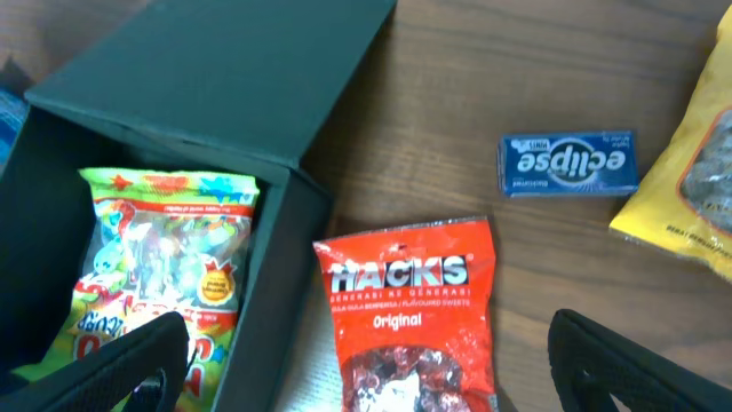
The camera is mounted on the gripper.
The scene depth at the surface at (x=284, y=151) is 0.200 m.
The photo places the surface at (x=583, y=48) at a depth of 0.259 m.
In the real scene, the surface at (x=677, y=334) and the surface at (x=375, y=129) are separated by 0.229 m, point to point.
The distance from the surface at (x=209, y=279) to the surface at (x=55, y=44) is 0.297 m.
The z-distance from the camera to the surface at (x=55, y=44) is 0.354 m.
